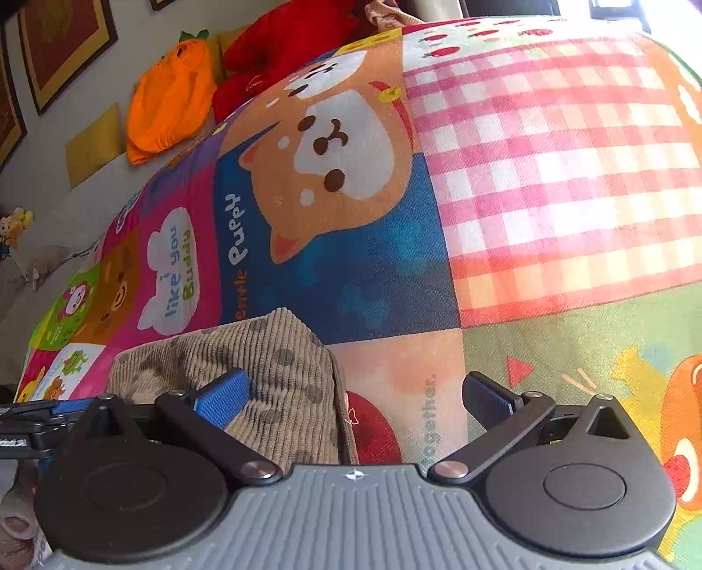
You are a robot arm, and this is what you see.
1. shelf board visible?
No.
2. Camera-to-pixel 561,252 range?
14.8 centimetres.
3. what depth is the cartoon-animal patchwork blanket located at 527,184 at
15.7 centimetres.
